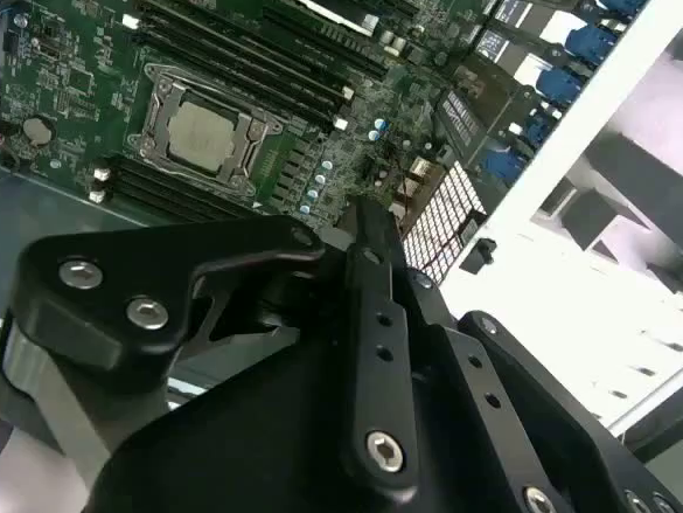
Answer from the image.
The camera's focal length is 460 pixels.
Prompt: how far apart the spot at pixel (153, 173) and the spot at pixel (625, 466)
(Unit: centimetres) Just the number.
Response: 35.4

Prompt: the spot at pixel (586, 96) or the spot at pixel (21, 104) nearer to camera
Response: spot at pixel (586, 96)

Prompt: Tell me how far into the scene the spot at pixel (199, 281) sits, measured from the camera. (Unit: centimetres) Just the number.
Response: 8.9

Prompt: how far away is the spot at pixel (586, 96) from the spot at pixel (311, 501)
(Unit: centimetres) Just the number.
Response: 17.7

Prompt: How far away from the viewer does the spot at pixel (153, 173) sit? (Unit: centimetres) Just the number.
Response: 36.0

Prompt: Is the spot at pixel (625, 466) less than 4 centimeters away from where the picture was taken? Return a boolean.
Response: False

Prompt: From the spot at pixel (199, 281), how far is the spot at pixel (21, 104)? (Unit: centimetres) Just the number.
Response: 34.4

